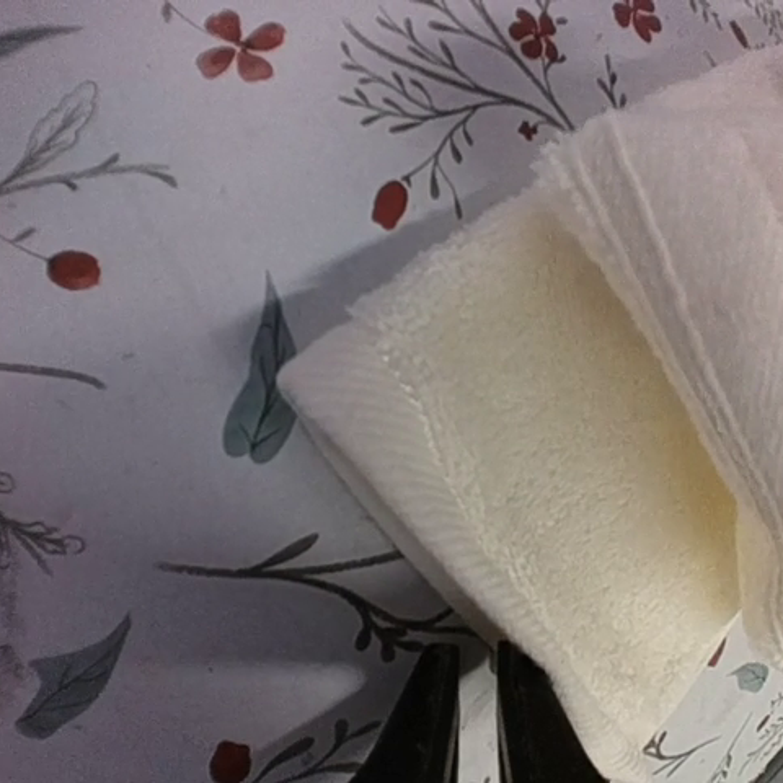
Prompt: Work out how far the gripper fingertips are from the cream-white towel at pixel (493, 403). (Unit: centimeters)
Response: 4.9 cm.

